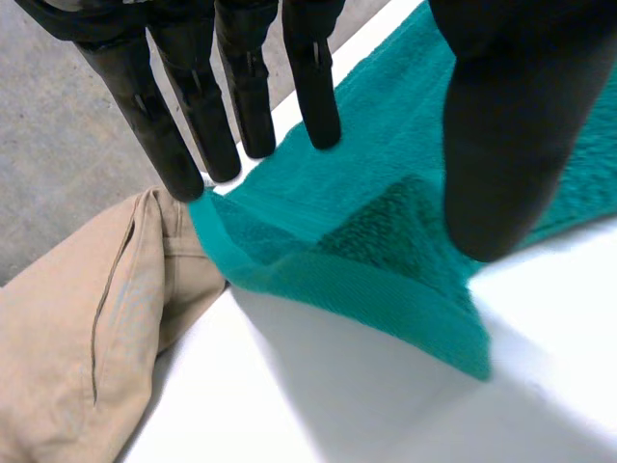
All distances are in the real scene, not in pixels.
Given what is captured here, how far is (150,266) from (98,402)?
89mm

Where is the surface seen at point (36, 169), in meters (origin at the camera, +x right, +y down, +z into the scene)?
(-0.377, -0.090, 0.518)

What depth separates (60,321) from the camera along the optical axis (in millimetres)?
260

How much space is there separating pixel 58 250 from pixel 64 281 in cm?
4.2

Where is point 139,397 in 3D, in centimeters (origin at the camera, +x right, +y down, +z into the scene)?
(-11.0, 10.5, 24.3)

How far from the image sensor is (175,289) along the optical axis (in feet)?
0.941

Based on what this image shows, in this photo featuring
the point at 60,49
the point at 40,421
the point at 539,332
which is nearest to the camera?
the point at 539,332

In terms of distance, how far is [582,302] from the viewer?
0.461 ft

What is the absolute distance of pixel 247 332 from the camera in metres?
0.251

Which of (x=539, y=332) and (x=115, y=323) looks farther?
(x=115, y=323)

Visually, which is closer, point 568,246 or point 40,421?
point 568,246

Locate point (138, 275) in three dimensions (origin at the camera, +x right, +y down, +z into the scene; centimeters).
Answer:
(-11.5, 2.7, 25.3)

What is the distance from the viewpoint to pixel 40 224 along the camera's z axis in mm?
538

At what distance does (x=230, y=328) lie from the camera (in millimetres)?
263

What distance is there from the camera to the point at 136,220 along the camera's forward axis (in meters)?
0.265

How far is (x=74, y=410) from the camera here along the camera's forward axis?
0.234 m

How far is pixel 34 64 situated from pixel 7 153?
12.3 centimetres

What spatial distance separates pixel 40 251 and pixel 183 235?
0.401 metres

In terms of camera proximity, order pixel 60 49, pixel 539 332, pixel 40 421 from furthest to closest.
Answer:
pixel 60 49 → pixel 40 421 → pixel 539 332

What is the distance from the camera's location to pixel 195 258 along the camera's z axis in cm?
28.9

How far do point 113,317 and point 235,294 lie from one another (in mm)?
85

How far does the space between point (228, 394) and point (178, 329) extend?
0.304 feet
